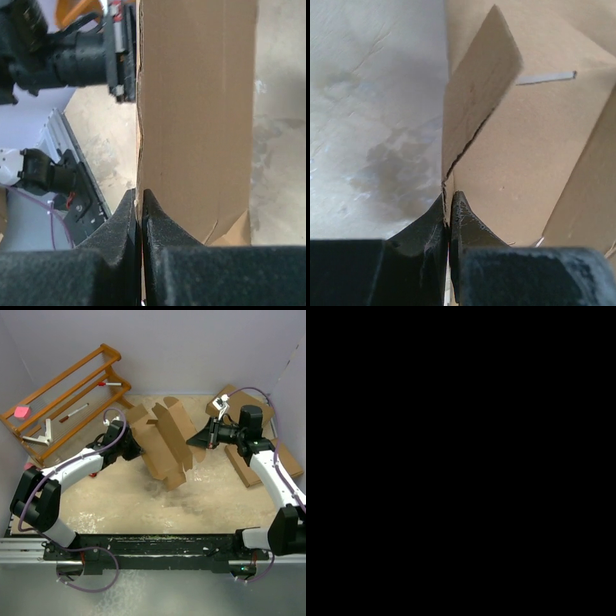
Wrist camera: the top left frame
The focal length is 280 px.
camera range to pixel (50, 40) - 0.291 m.
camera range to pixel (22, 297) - 0.030 m.
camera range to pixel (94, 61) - 0.295 m.
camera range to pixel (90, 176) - 0.643 m.
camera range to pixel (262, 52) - 0.412 m.
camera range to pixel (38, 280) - 0.031 m.
